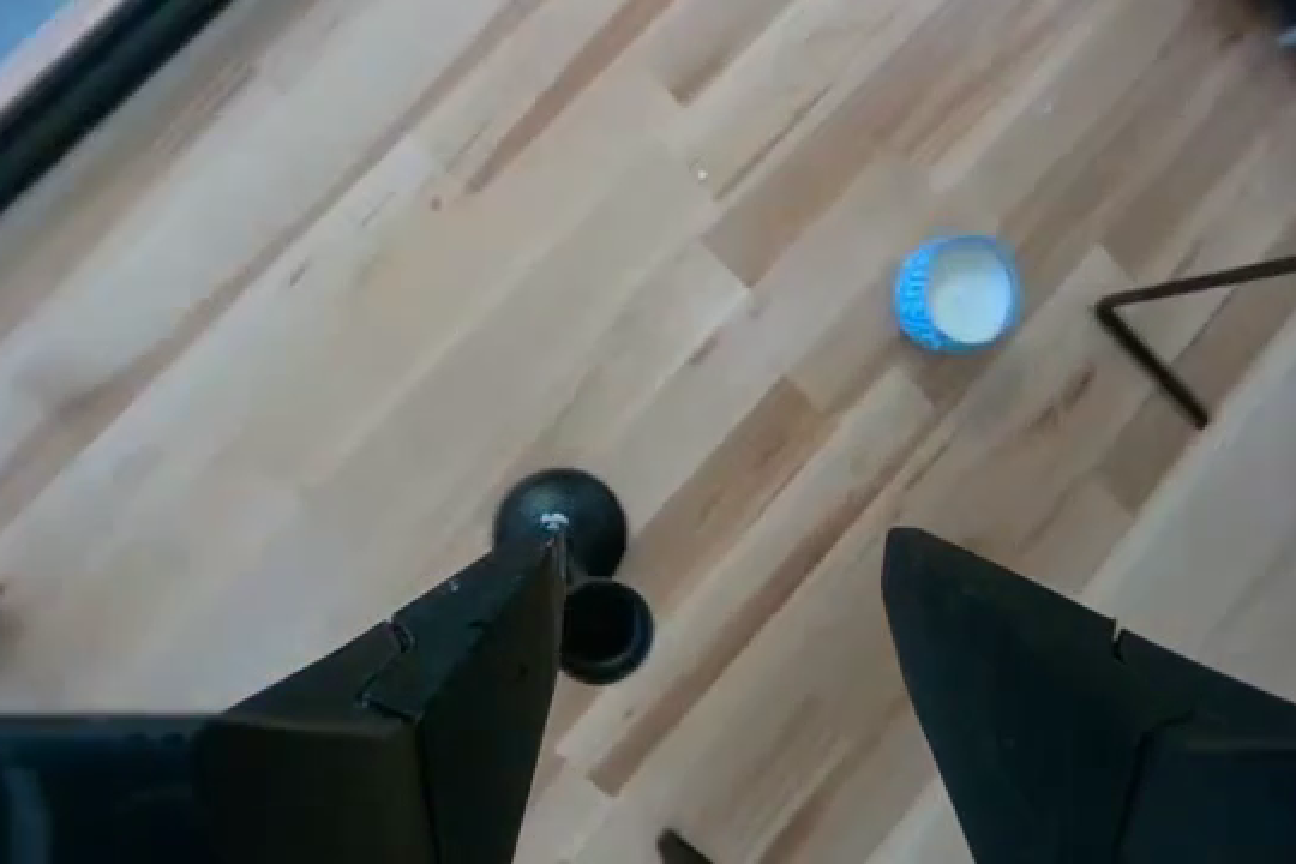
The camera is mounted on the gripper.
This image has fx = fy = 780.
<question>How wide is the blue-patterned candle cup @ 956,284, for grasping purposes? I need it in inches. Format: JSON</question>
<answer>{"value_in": 2.7}</answer>
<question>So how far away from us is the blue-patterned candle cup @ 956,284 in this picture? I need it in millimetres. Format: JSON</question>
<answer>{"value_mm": 414}</answer>
